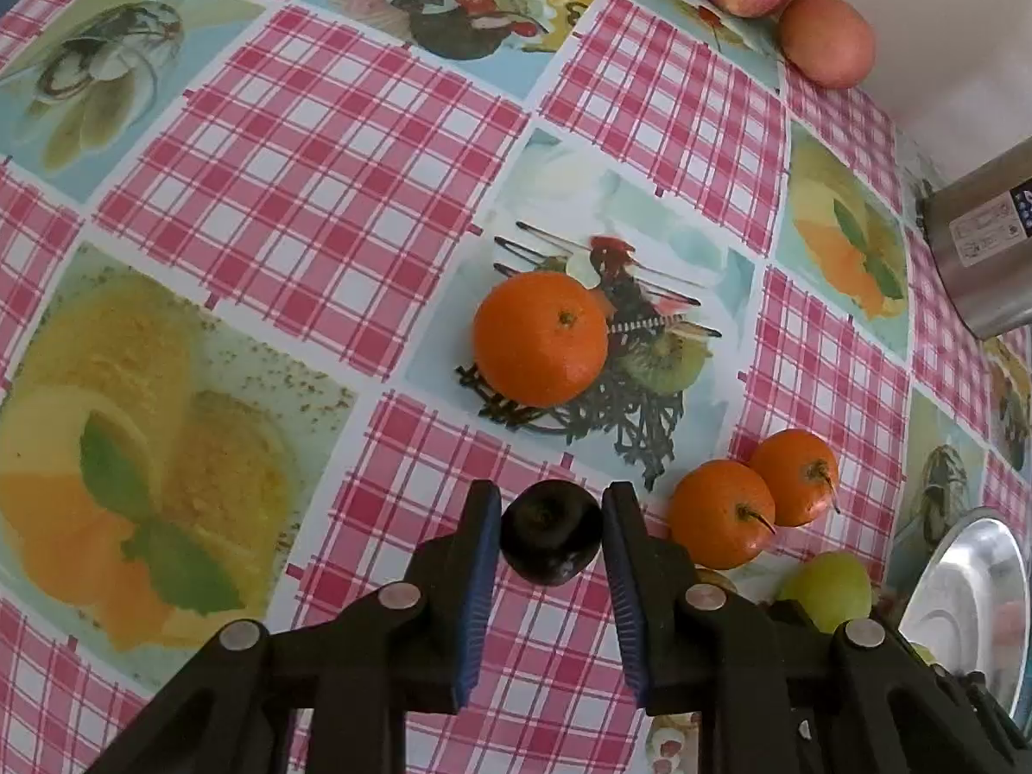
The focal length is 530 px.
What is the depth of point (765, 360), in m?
0.212
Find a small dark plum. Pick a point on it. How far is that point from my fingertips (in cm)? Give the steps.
Where the fingertips would meet: pixel (543, 494), depth ~ 13.1 cm
Small dark plum: pixel (551, 542), depth ~ 11.8 cm
Ahead = object depth - fingertip depth = 11.8 - 13.1 = -1.3 cm
Right of the fingertips ~ 0.2 cm
Down from the fingertips ~ 0.8 cm
Straight-line distance = sqrt(ahead**2 + right**2 + down**2) = sqrt((-1.3)**2 + 0.2**2 + 0.8**2) = 1.5 cm
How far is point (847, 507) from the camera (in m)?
0.211
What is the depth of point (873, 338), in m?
0.248
